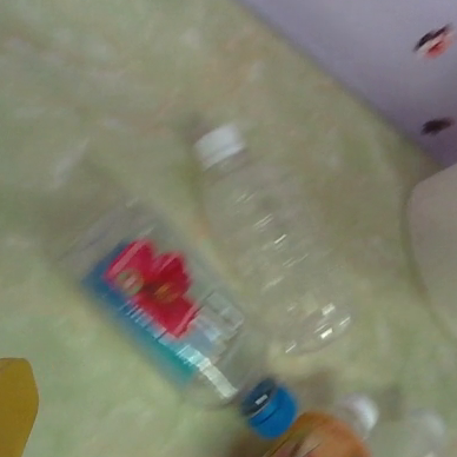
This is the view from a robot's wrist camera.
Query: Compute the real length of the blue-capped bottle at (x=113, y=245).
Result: 0.196 m
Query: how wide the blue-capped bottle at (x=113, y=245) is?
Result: 0.056 m
